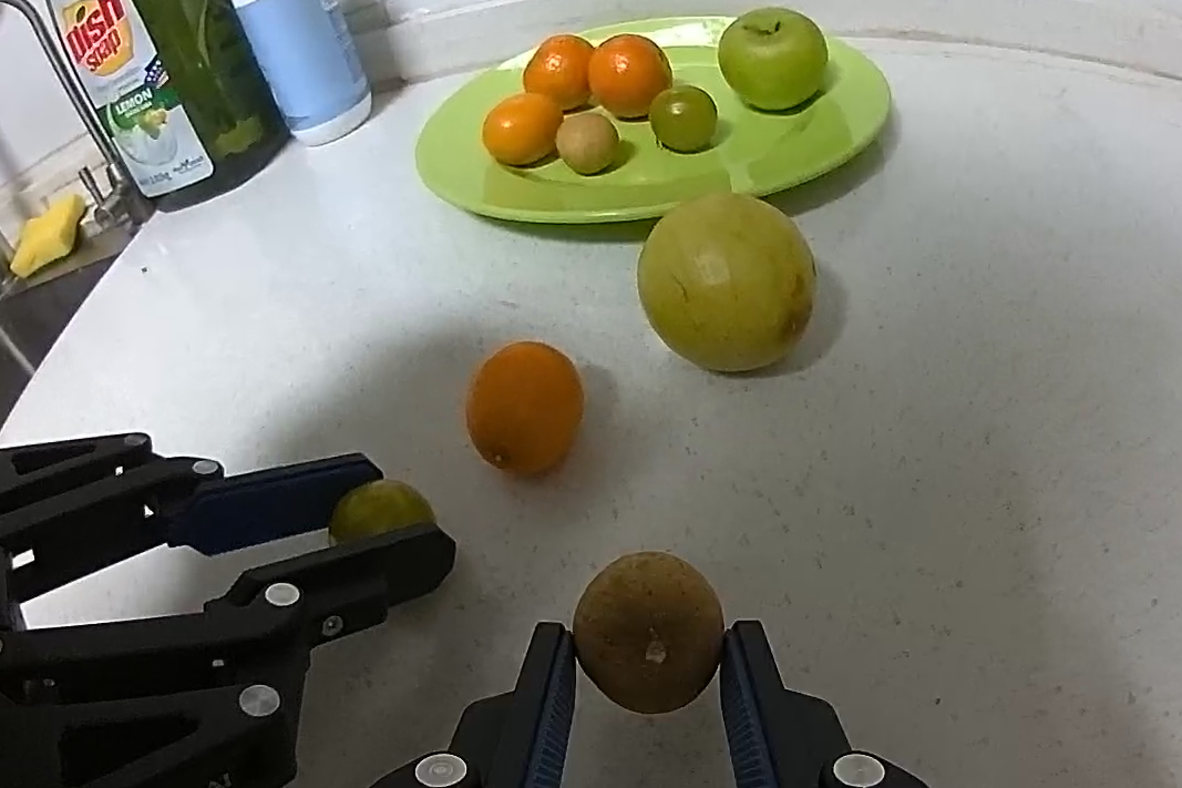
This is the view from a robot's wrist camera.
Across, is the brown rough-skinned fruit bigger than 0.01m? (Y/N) Y.
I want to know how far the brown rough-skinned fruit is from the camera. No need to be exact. The depth is 0.11m.
